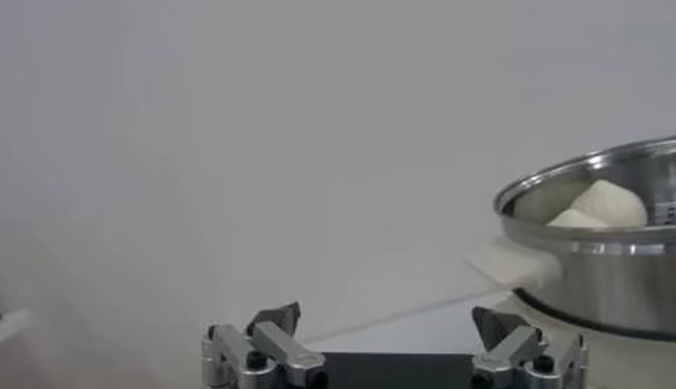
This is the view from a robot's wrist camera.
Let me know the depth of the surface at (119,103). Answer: 67.0 cm
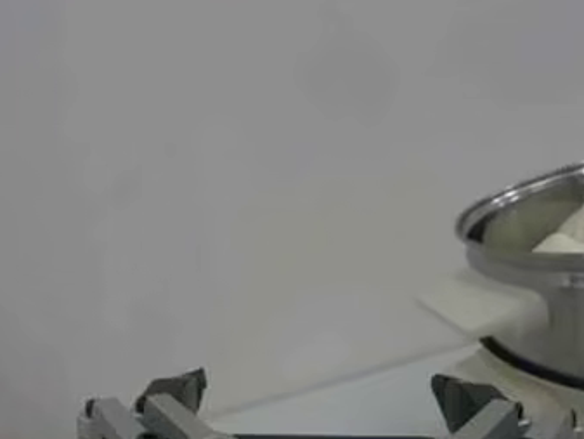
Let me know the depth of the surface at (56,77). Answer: 63.4 cm
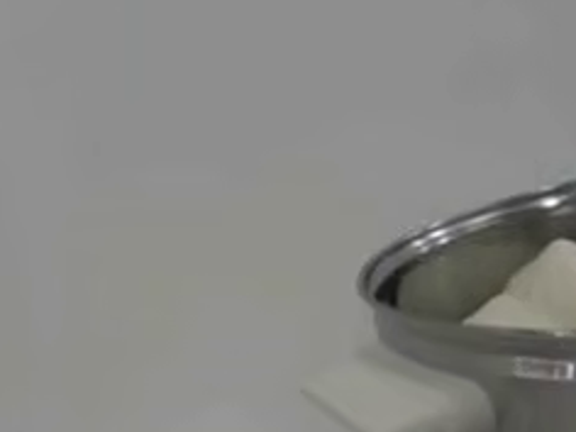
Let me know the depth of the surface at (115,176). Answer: 63.0 cm
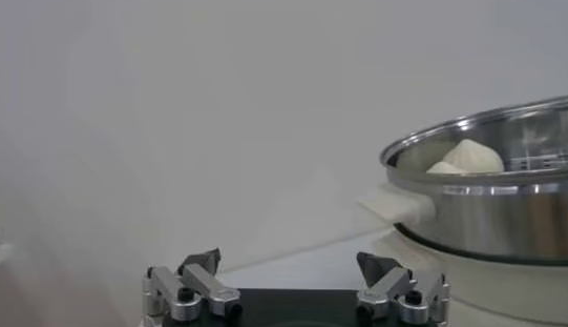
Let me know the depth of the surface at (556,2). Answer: 62.0 cm
